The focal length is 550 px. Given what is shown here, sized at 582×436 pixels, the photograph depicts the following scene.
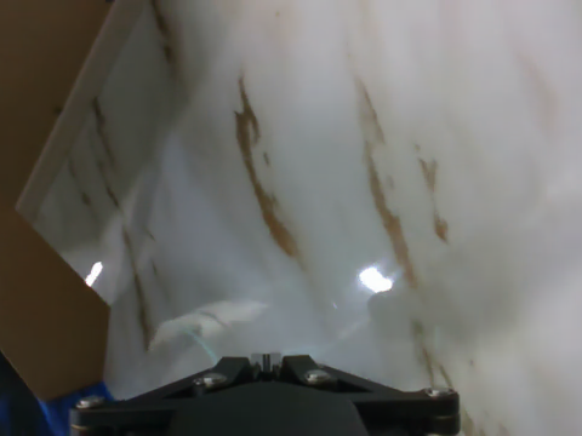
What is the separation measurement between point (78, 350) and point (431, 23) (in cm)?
33.4

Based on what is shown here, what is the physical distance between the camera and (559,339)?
0.236 m

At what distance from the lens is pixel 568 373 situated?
23.6 cm

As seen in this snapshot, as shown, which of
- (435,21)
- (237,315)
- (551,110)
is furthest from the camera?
(237,315)

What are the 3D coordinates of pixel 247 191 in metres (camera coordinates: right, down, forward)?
(-0.026, -0.016, 0.327)

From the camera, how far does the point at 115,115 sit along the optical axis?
390mm

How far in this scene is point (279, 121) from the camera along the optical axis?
30.7 cm

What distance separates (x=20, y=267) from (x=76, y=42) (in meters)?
0.149

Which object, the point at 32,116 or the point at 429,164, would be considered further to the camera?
the point at 32,116

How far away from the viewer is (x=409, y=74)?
10.23 inches

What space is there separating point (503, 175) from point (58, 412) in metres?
0.363

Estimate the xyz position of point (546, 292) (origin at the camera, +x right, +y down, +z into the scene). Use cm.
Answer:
(10.8, 3.1, 23.7)

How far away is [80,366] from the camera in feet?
1.372

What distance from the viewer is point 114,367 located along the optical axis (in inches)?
16.92

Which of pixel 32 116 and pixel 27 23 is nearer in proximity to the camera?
pixel 27 23

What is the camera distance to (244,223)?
33.2 centimetres

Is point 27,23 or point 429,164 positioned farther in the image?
point 27,23

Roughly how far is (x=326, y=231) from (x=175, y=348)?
15.7cm

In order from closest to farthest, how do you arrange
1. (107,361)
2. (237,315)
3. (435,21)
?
(435,21) < (237,315) < (107,361)

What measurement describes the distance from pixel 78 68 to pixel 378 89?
0.213 m

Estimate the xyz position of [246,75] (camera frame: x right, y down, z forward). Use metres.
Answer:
(-0.026, -0.083, 0.316)

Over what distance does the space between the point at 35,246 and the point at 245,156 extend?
0.155 metres

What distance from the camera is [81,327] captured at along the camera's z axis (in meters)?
0.407
